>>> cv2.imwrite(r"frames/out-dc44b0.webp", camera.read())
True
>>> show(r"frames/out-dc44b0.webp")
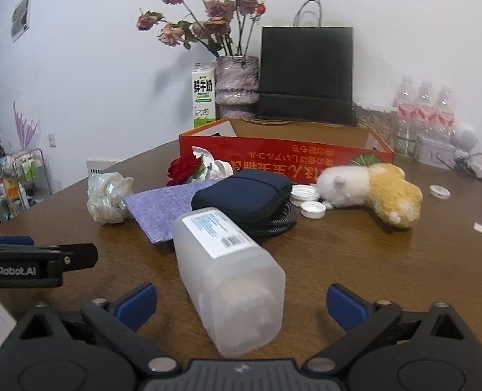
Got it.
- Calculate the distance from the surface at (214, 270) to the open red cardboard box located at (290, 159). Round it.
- 0.28 m
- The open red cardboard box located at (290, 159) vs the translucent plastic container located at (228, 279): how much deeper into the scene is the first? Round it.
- 0.26 m
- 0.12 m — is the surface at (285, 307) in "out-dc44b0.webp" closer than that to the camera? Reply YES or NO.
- NO
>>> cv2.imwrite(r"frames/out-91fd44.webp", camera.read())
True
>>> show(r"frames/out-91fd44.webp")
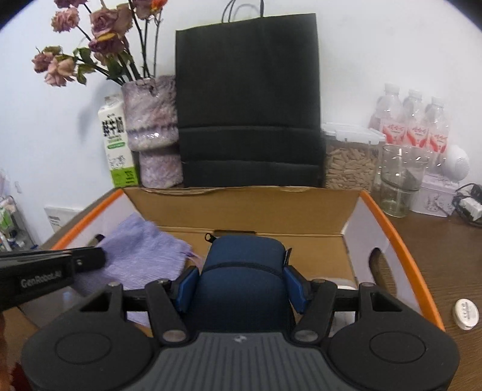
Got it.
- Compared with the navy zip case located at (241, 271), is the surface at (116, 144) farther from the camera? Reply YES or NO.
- YES
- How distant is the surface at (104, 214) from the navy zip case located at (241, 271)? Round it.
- 0.22 m
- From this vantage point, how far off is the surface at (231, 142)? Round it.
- 0.38 m
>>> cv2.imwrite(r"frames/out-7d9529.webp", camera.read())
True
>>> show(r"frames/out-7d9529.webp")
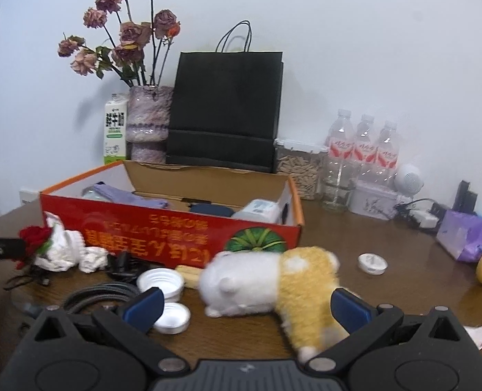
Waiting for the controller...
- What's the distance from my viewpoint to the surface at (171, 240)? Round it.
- 0.25 m
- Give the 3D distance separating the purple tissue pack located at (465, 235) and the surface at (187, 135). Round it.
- 0.64 m
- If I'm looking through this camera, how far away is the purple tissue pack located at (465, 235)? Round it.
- 0.33 m
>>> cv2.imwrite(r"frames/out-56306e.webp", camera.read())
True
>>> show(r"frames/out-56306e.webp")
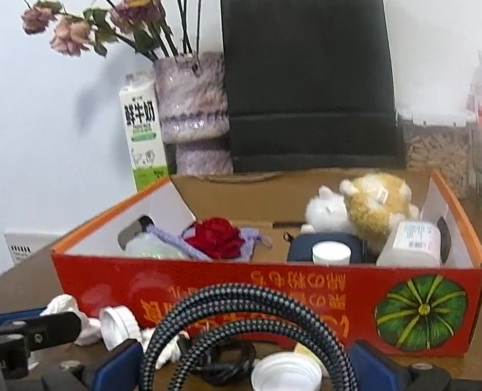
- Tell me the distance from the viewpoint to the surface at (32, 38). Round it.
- 0.88 m
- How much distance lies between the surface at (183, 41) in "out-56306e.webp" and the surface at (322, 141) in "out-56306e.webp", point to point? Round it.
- 0.28 m
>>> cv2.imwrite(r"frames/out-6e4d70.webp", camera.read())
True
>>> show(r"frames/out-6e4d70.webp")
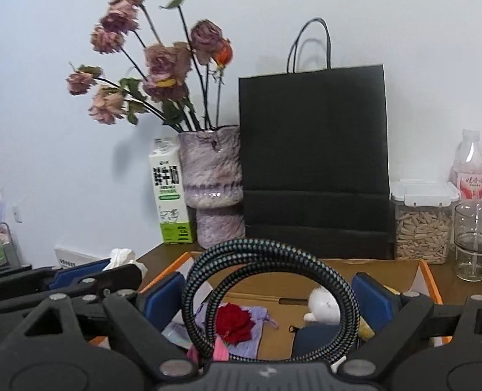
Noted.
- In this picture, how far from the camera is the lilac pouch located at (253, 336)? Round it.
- 0.35 m
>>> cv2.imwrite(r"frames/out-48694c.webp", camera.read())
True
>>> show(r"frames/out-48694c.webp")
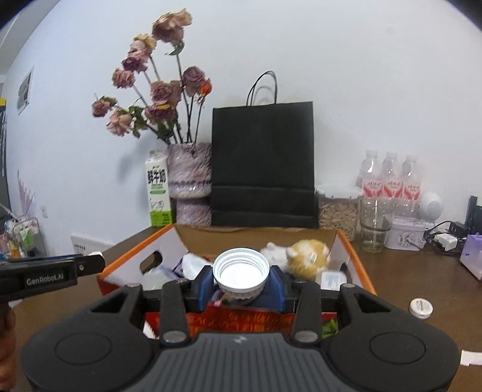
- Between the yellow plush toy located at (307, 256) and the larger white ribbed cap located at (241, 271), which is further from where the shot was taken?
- the yellow plush toy
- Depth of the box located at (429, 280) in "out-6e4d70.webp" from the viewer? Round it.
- 0.29 m
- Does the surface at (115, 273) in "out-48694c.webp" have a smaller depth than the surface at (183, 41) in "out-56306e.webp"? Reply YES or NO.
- YES
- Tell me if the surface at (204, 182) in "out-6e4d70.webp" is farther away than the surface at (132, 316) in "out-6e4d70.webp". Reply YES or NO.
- YES
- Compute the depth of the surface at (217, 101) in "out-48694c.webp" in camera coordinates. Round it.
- 0.61 m
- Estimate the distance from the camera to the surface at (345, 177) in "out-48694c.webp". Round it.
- 0.57 m
